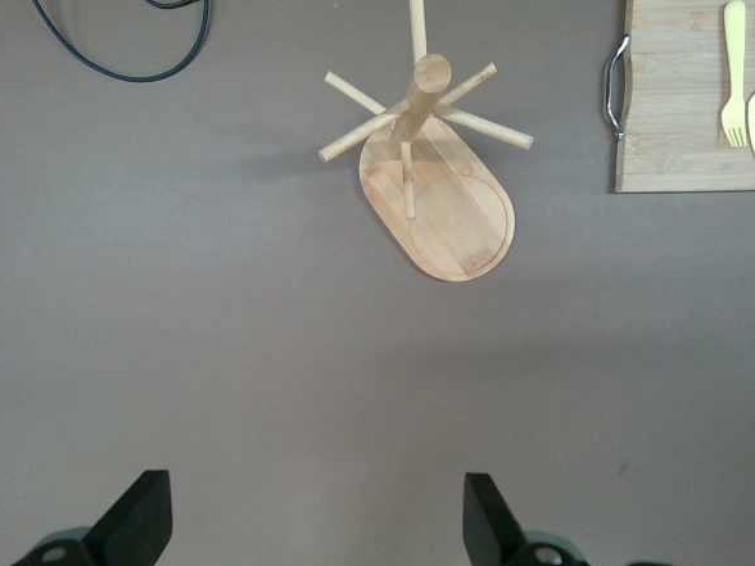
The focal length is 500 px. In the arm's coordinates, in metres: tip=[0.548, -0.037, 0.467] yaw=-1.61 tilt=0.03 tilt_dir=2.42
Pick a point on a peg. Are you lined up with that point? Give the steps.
Peg: pixel (364, 128)
Spot straight below the gripper: (347, 321)
Error right in the picture ≈ 0.020 m
Error up in the picture ≈ 0.173 m
Picture right, in the arm's axes = (cos(yaw), sin(yaw)) = (cos(-1.61), sin(-1.61)) = (-0.039, -0.999)
Picture up, in the arm's axes = (-sin(yaw), cos(yaw)) = (0.999, -0.039)
Move = error right × picture right + error up × picture up = 0.020 × (-0.039, -0.999) + 0.173 × (0.999, -0.039) = (0.172, -0.027) m
Target = tip + move = (0.548, -0.037) + (0.172, -0.027) = (0.720, -0.064) m
Length of the move = √(0.172² + (-0.027)²) = 0.174 m
Lined up (within 0.02 m)? 0.174 ≥ 0.02, so no
